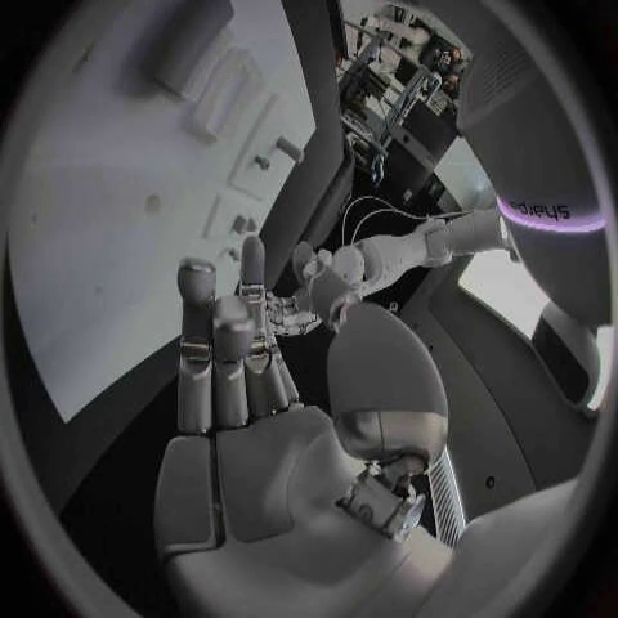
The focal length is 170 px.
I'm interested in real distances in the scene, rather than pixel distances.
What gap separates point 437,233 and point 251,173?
1.706 ft

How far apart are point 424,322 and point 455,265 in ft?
2.551

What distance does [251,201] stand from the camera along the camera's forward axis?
0.269 metres

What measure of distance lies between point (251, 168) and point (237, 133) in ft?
0.207

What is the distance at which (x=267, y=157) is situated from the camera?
8.82 inches

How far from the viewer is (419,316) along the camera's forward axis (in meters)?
2.128

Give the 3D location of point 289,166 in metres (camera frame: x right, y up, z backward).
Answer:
(-0.032, 0.228, -0.303)

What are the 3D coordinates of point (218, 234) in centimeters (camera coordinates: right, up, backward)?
(-13.4, 9.2, -24.0)

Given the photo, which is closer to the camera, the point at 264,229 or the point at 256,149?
the point at 256,149

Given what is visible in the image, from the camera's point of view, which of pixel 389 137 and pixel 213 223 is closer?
pixel 213 223

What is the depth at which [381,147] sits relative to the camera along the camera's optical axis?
0.819 m

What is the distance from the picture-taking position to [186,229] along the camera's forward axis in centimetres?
17.3

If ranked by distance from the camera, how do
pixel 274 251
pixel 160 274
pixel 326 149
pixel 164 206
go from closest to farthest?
pixel 164 206 < pixel 160 274 < pixel 326 149 < pixel 274 251

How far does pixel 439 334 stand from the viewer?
185.6 cm

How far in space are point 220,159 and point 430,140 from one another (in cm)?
123.5

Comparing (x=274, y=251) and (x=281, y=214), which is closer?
(x=281, y=214)

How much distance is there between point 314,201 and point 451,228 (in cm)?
50.7

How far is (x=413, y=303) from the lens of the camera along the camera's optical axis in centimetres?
222.8

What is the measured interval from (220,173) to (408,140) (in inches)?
47.47

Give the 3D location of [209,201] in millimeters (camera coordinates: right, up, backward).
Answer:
(-120, 108, -182)

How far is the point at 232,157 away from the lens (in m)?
0.169

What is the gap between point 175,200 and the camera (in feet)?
0.447

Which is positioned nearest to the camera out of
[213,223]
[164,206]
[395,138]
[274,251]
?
[164,206]
